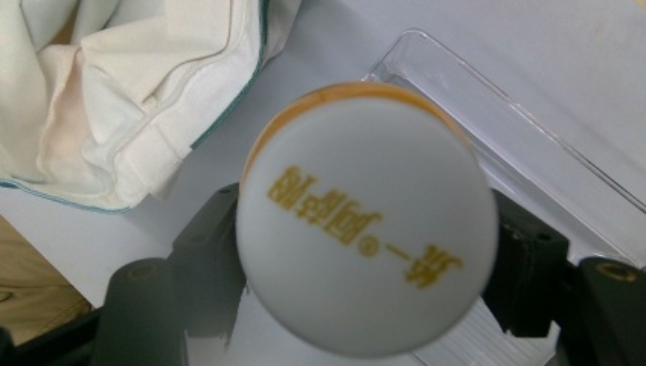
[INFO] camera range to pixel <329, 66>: 28 cm
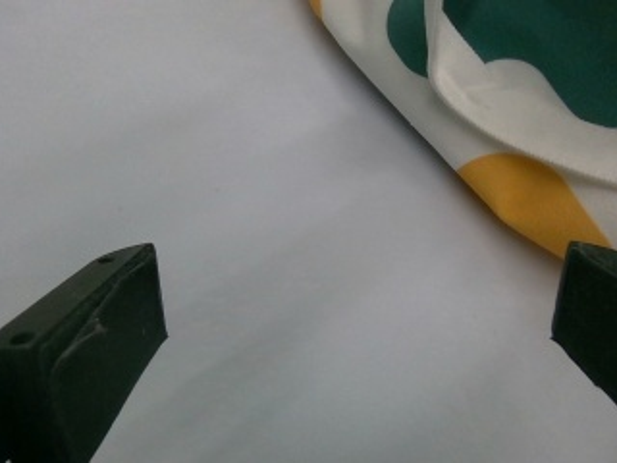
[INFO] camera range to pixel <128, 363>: 8 cm
